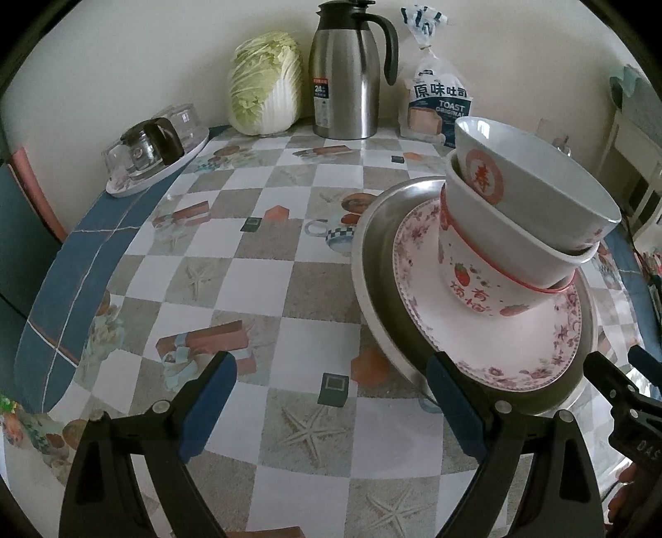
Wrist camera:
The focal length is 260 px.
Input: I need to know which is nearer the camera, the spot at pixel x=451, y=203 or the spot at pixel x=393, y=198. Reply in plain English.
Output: Of the spot at pixel x=451, y=203 and the spot at pixel x=393, y=198, the shallower in depth is the spot at pixel x=451, y=203.
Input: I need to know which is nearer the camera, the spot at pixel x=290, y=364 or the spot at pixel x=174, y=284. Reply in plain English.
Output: Of the spot at pixel x=290, y=364 and the spot at pixel x=174, y=284, the shallower in depth is the spot at pixel x=290, y=364.
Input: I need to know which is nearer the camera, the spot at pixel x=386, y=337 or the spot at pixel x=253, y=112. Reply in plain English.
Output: Of the spot at pixel x=386, y=337 and the spot at pixel x=253, y=112, the shallower in depth is the spot at pixel x=386, y=337.
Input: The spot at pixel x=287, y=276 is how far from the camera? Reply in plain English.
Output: In camera coordinates, the spot at pixel x=287, y=276 has a depth of 233 mm.
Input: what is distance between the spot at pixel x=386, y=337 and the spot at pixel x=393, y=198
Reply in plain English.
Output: The segment joining the spot at pixel x=386, y=337 and the spot at pixel x=393, y=198 has a length of 126 mm.
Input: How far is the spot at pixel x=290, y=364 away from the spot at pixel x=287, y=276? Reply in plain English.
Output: The straight-line distance between the spot at pixel x=290, y=364 and the spot at pixel x=287, y=276 is 84 mm.
